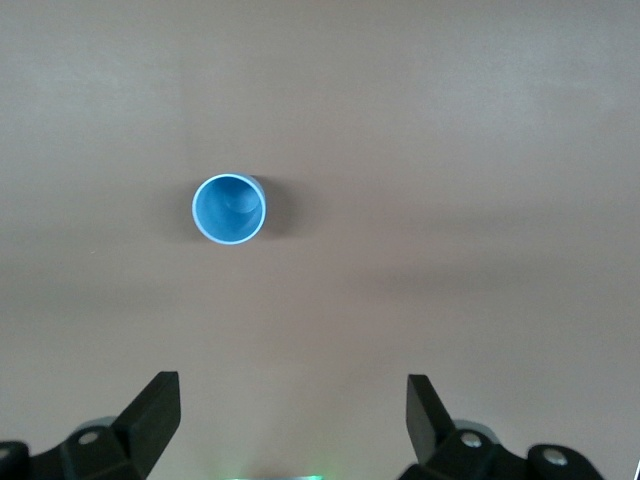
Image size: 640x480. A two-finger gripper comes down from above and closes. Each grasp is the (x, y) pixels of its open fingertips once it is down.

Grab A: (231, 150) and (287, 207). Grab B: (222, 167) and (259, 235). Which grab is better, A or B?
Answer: B

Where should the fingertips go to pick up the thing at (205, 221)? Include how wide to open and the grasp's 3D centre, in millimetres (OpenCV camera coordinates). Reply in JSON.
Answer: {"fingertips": [[204, 177], [260, 232]], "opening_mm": 90, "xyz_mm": [-104, -42, 452]}

